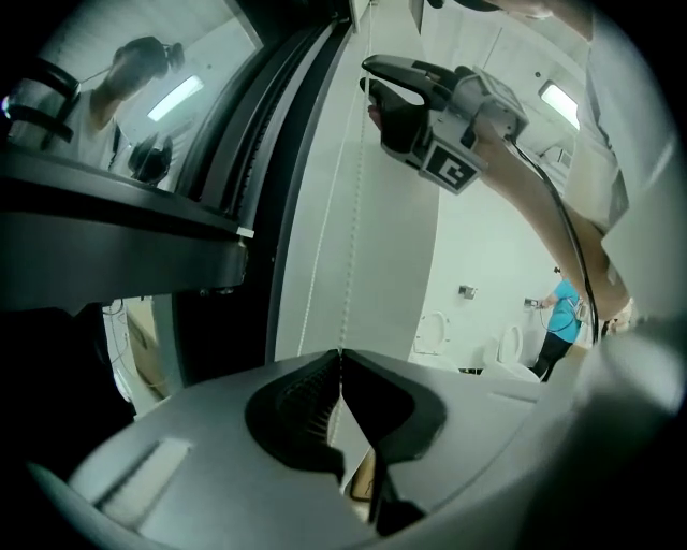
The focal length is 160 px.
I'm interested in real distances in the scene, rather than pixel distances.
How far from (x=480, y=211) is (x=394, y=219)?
2260 mm

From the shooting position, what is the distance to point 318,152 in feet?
0.784

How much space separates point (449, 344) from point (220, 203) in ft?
8.058

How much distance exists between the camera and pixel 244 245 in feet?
0.727

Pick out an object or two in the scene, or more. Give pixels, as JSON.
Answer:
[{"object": "chain", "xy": [352, 248]}]

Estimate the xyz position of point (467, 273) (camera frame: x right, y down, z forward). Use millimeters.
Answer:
(1554, 3, 1689)

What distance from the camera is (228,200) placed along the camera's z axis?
185 millimetres

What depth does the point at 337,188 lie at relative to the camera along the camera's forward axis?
0.242 m

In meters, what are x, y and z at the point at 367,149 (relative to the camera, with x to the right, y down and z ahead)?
(0.046, -0.208, 0.232)

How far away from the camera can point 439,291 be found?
1.767 meters

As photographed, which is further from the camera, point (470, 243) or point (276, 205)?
point (470, 243)

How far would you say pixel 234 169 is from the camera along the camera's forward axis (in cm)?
17.6

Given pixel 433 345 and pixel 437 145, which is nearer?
pixel 437 145

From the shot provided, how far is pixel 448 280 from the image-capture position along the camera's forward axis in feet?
5.717

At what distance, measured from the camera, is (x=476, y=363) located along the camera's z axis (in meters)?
1.718

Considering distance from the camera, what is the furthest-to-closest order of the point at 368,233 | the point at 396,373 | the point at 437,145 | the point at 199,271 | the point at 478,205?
1. the point at 478,205
2. the point at 368,233
3. the point at 199,271
4. the point at 437,145
5. the point at 396,373

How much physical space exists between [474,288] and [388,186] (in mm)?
2178
